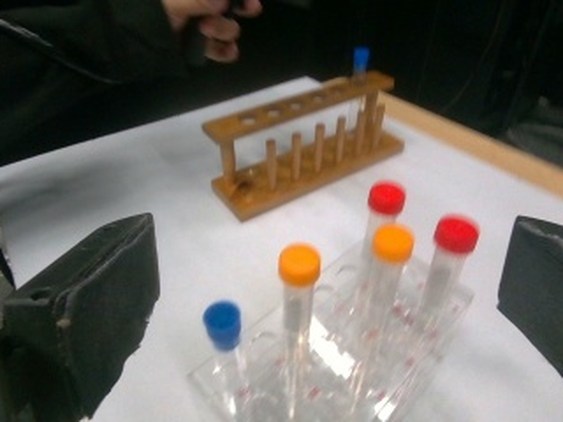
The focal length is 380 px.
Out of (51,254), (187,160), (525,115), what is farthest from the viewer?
(525,115)

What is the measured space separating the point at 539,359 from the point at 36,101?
1.494 ft

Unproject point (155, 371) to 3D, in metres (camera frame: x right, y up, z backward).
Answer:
(-0.089, -0.114, -0.271)

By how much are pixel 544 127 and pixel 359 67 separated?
1.86m

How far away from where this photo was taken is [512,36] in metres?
1.46

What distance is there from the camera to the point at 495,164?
0.50 m

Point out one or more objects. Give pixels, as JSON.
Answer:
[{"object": "clear plastic rack", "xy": [410, 350]}]

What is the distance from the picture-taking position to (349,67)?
1665mm

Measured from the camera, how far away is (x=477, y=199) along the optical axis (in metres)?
0.42

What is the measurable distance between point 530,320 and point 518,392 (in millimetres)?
224

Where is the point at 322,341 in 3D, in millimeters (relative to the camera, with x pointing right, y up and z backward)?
(23, -73, -213)

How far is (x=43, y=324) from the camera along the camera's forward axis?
0.06 m

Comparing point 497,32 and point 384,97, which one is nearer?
point 384,97

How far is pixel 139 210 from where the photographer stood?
41.1cm

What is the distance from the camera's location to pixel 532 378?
10.25 inches

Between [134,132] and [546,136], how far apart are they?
1.92 metres

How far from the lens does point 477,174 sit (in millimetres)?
451

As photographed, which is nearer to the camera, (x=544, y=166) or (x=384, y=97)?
(x=544, y=166)
